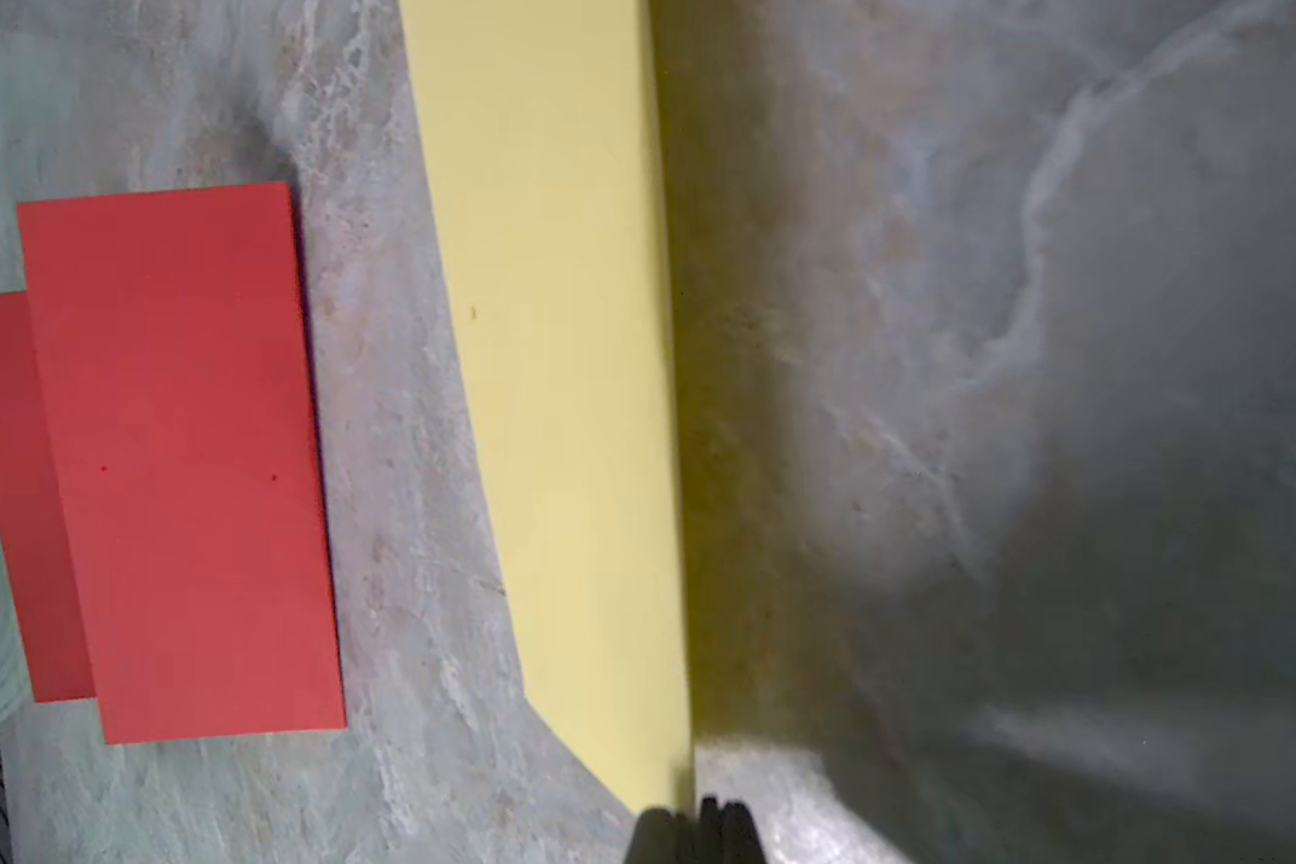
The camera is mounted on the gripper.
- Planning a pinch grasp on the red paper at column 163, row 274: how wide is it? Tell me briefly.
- It's about 6.1 cm across.
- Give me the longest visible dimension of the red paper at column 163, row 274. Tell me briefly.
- My estimate is 11.8 cm.
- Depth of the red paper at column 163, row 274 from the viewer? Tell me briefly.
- Around 18.1 cm.
